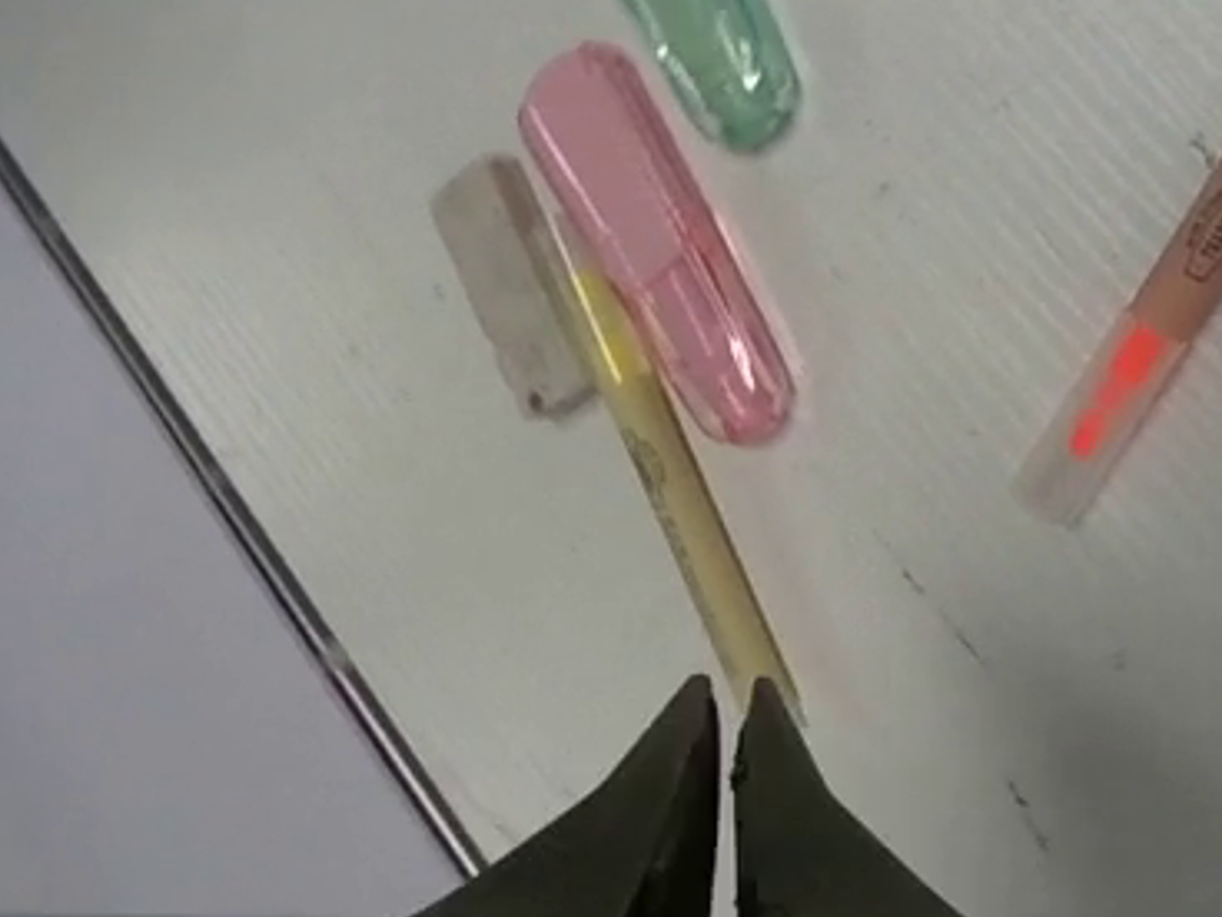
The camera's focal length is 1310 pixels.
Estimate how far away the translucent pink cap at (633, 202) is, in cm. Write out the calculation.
Real size ≈ 8.6 cm
Edge pixels: (557, 61), (760, 439)
Apparent size = sqrt((760 - 557)^2 + (439 - 61)^2) = 429 px
Distance = focal length * real size / apparent size = 1310 * 8.6 / 429 = 26.3 cm
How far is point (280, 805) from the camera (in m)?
0.385
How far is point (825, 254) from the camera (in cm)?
25.0
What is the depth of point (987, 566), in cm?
24.8
